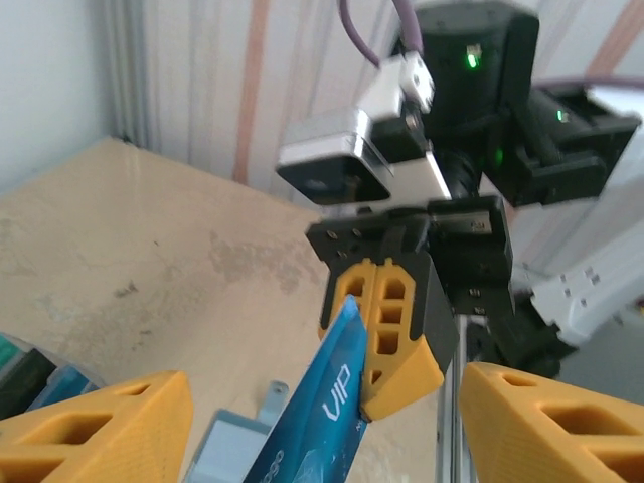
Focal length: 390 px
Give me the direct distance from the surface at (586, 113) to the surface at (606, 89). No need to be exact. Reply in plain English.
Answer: The segment joining the surface at (586, 113) and the surface at (606, 89) has a length of 42 millimetres.
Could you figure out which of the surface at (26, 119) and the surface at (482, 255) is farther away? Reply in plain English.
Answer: Of the pair the surface at (26, 119) and the surface at (482, 255), the one farther out is the surface at (26, 119).
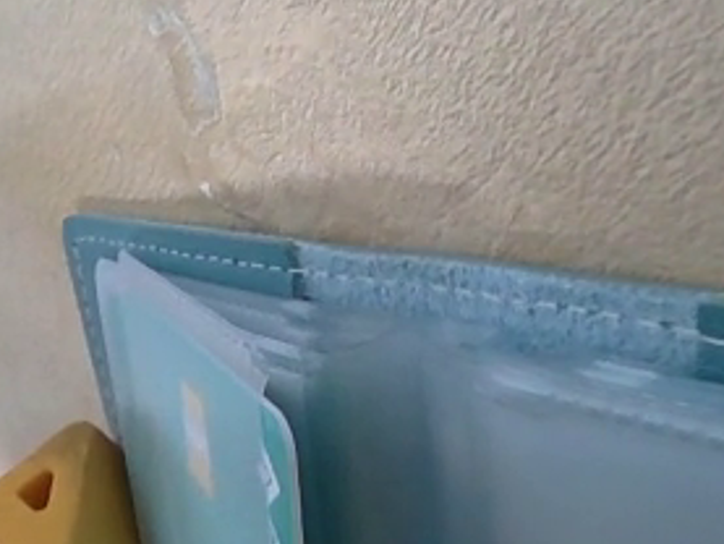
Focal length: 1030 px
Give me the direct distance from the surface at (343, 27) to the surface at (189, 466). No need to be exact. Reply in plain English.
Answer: The segment joining the surface at (343, 27) and the surface at (189, 466) has a length of 51 millimetres.
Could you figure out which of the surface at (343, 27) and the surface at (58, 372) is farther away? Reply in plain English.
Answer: Of the pair the surface at (343, 27) and the surface at (58, 372), the one farther out is the surface at (58, 372).
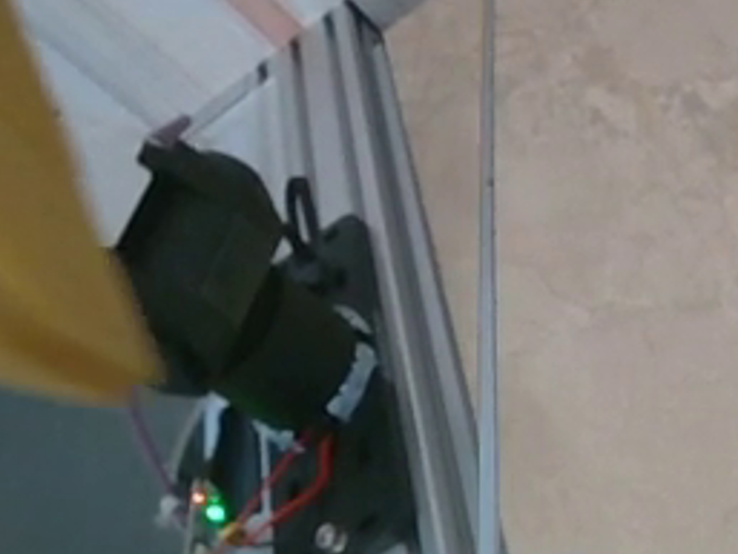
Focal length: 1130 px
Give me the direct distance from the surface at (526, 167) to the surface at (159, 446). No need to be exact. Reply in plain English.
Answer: The segment joining the surface at (526, 167) and the surface at (159, 446) has a length of 248 millimetres.
